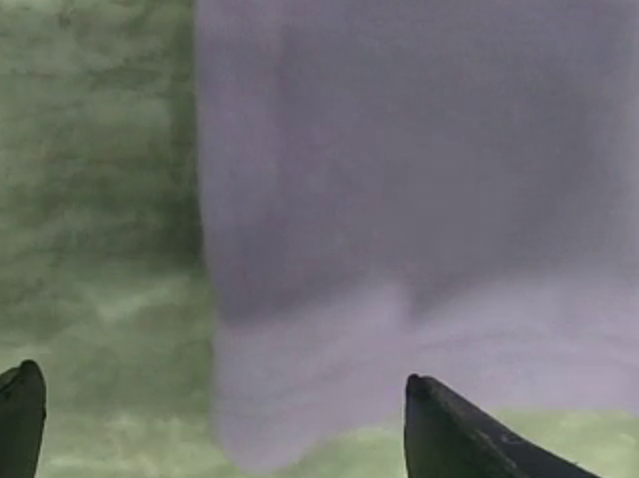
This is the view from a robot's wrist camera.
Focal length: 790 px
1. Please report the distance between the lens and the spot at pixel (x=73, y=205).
That's 13.5 cm.
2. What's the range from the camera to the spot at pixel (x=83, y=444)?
That's 18.3 cm.
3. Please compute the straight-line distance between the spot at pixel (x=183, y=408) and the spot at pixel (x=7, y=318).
~5.0 cm
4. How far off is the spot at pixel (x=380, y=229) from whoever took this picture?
15.5 cm, roughly.
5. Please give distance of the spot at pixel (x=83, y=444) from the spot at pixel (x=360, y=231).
About 8.7 cm.
